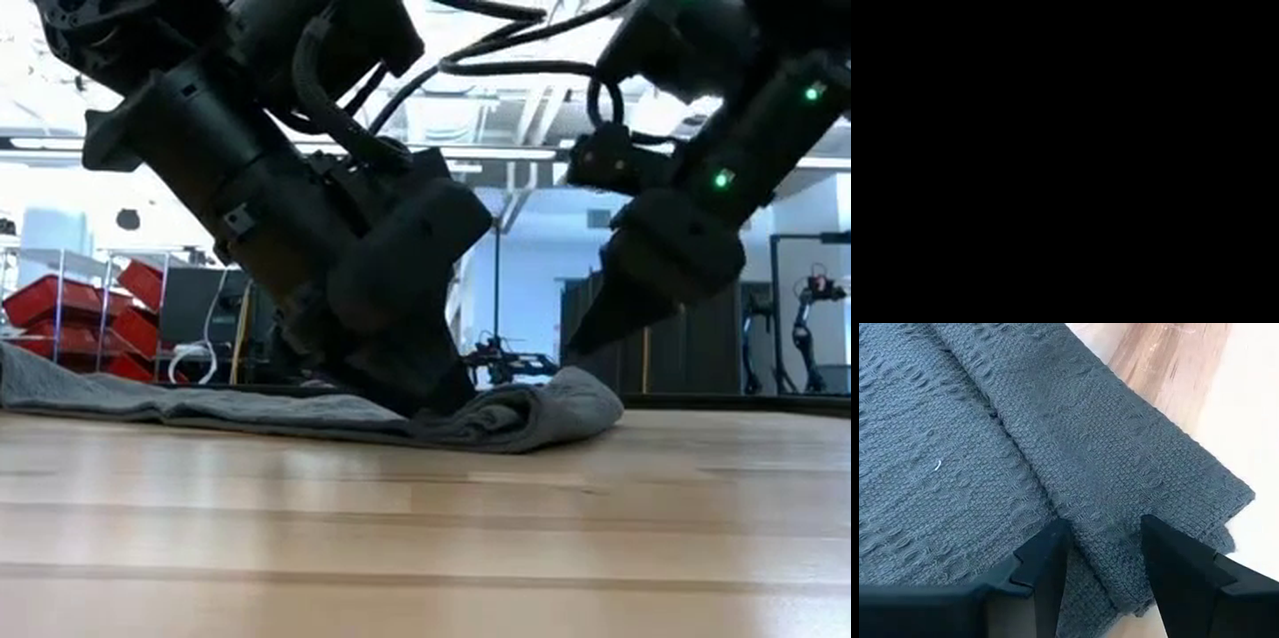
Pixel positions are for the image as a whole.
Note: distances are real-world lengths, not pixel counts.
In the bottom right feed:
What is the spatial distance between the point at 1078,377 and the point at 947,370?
0.07 meters

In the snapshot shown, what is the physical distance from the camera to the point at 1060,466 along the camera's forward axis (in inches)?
4.76

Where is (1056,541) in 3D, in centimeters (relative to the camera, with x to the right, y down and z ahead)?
(-0.4, 1.7, 8.1)

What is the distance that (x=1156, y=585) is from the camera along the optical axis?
8.9 cm

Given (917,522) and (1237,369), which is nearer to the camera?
(917,522)

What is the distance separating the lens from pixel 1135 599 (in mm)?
101

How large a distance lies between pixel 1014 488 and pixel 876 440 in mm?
67

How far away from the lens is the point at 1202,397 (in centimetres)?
15.2

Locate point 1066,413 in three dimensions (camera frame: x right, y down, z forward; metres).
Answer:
(-0.001, -0.031, 0.132)

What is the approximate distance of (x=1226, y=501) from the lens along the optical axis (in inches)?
4.46

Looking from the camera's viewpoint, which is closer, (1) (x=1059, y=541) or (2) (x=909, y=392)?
(1) (x=1059, y=541)

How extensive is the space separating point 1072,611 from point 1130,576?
0.082 ft

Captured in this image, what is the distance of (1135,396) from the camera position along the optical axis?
137mm

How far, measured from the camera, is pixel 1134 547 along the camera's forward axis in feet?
0.36

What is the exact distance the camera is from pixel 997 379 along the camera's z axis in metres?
0.14

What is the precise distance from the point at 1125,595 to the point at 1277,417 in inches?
5.12

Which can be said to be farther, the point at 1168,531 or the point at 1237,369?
the point at 1237,369
